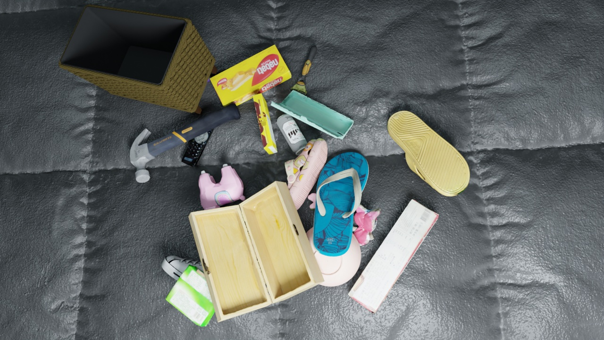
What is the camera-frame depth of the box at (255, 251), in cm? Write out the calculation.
Edges: (233, 205), (269, 305)
Physical size parallel to the image plane ≈ 24.1 cm
Size in pixels = √((269 − 233)² + (305 − 205)²) = 106 px
Focal length ≈ 430 px
Distance = focal length × physical size ÷ size in pixels = 430 × 24.1 ÷ 106 = 97.8 cm
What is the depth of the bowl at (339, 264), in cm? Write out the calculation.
Edges: (310, 229), (348, 281)
Physical size parallel to the image plane ≈ 14.9 cm
Size in pixels = √((348 − 310)² + (281 − 229)²) = 64 px
Distance = focal length × physical size ÷ size in pixels = 430 × 14.9 ÷ 64 = 100.1 cm
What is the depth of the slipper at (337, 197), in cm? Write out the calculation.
Edges: (351, 151), (322, 254)
Physical size parallel to the image plane ≈ 24.9 cm
Size in pixels = √((351 − 322)² + (254 − 151)²) = 107 px
Distance = focal length × physical size ÷ size in pixels = 430 × 24.9 ÷ 107 = 100.1 cm
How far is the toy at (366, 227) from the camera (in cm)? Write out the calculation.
Edges: (370, 210), (361, 246)
Physical size parallel to the image plane ≈ 8.9 cm
Size in pixels = √((370 − 361)² + (246 − 210)²) = 37 px
Distance = focal length × physical size ÷ size in pixels = 430 × 8.9 ÷ 37 = 103.4 cm
